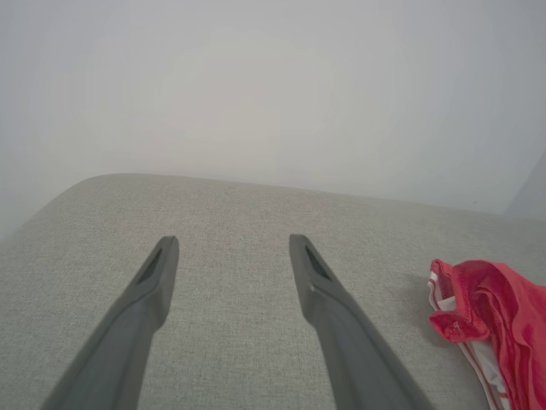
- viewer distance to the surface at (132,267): 10.5 in.
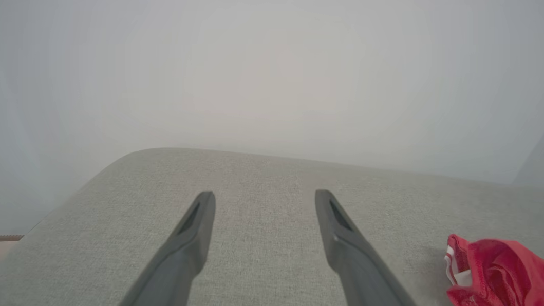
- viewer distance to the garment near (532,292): 7.2 in.
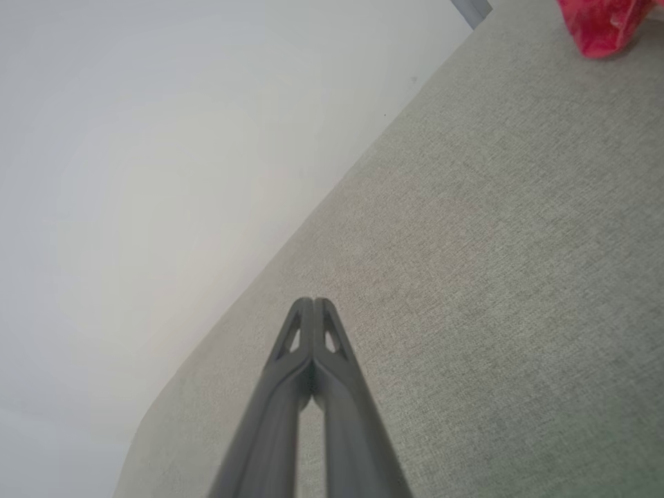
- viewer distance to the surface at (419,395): 7.1 in.
